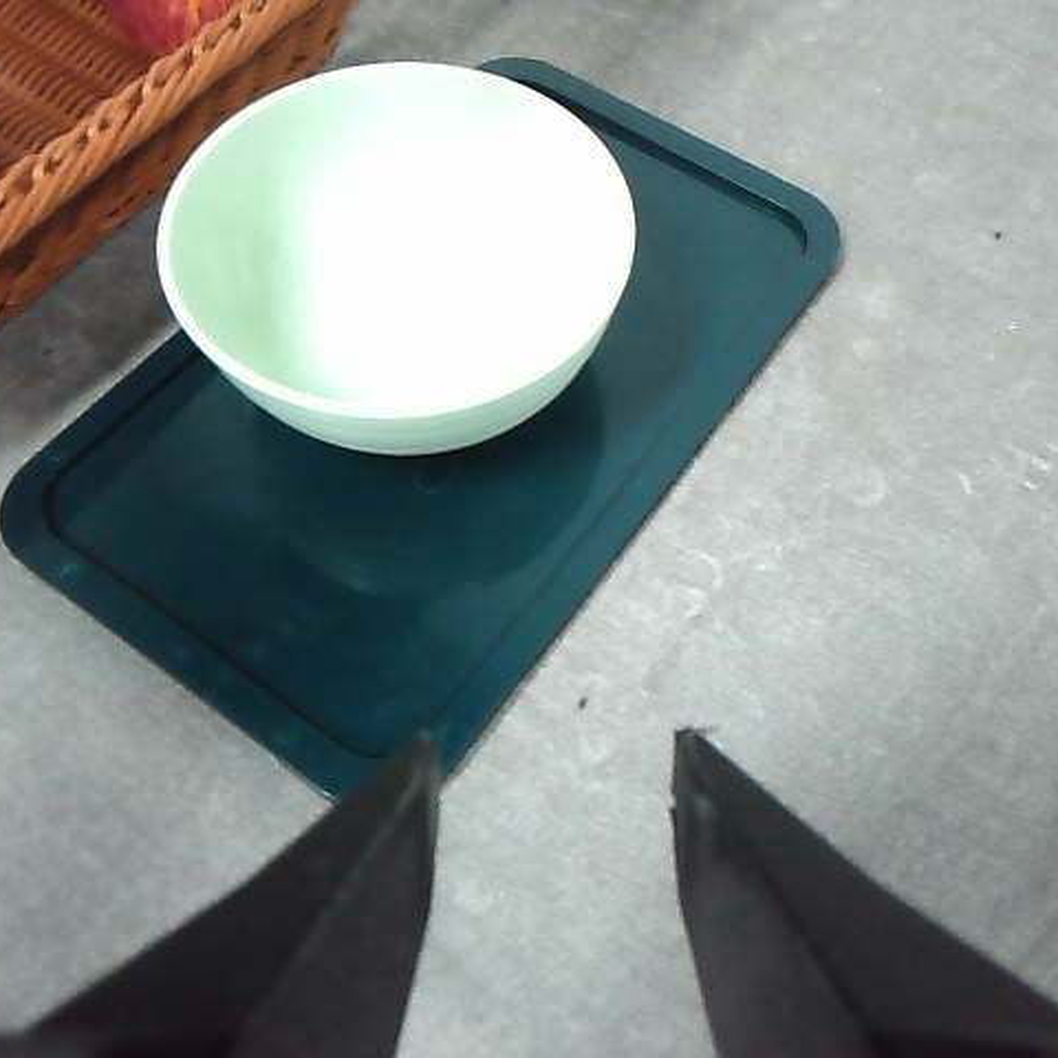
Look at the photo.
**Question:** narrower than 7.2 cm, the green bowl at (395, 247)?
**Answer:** No

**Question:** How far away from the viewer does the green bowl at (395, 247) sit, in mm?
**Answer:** About 335 mm from the camera.

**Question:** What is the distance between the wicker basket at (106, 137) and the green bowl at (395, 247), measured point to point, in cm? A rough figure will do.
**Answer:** Straight line: 9 cm.

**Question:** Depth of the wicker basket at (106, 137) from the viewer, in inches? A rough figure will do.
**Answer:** About 12 in from the camera.

